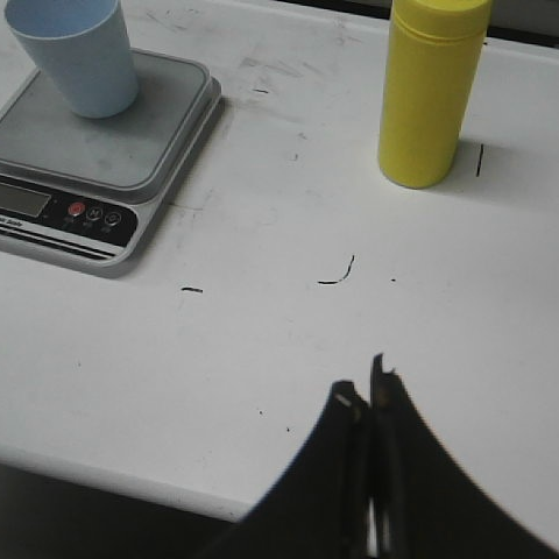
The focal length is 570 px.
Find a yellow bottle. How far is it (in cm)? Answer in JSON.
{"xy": [437, 35], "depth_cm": 34.6}
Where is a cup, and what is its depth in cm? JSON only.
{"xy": [75, 40], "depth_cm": 37.8}
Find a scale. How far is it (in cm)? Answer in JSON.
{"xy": [79, 186], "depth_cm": 43.3}
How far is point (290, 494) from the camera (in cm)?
7.4
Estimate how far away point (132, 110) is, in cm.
46.0
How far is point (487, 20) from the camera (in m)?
0.354
